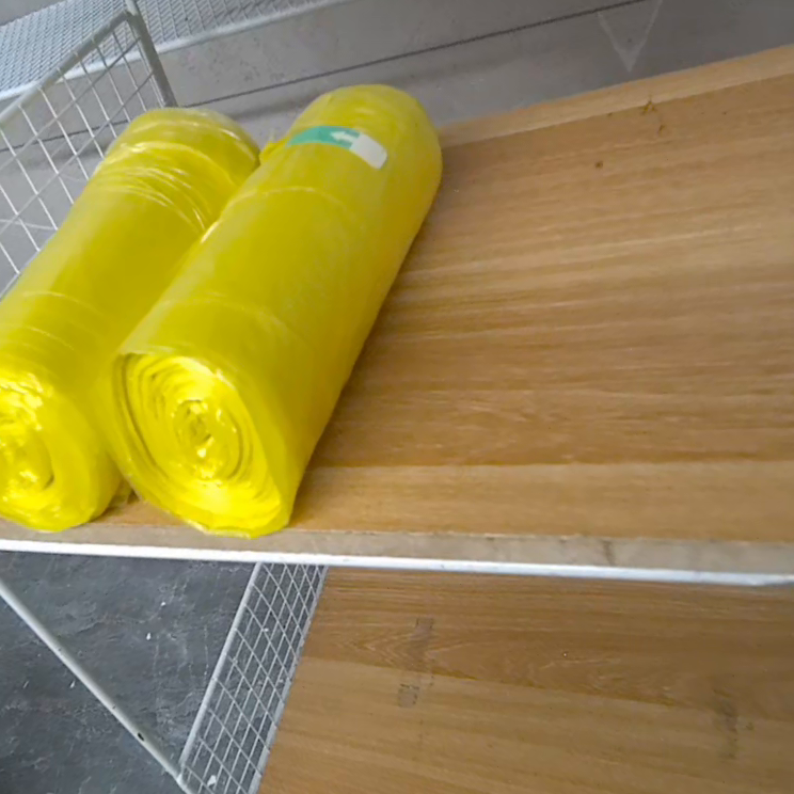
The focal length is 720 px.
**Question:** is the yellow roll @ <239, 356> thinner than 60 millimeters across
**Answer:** Yes

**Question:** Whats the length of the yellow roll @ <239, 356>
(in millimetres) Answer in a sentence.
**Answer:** That's around 129 millimeters.

